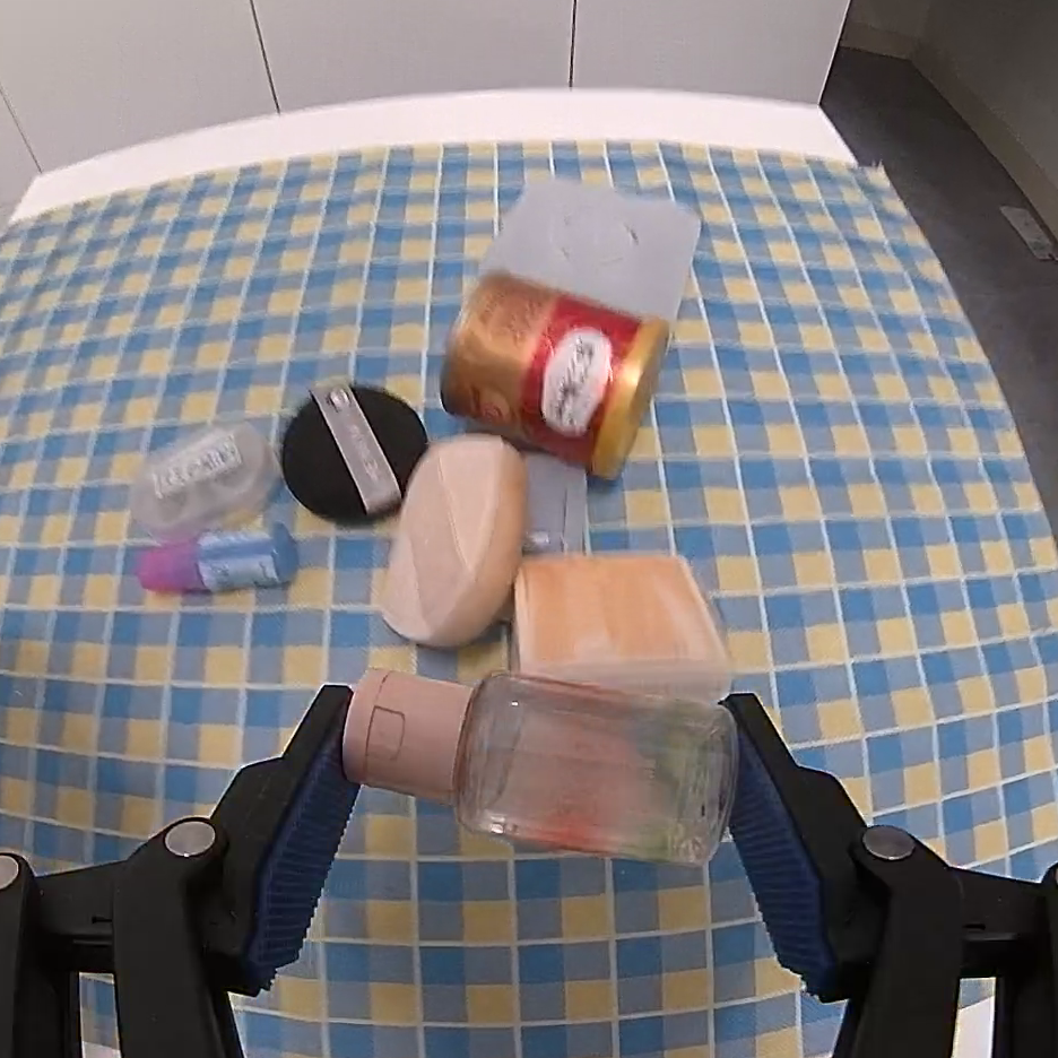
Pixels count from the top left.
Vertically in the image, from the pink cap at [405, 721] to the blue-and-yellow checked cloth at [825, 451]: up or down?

up

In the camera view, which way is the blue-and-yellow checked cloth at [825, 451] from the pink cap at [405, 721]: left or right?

right

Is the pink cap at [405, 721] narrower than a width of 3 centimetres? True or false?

true

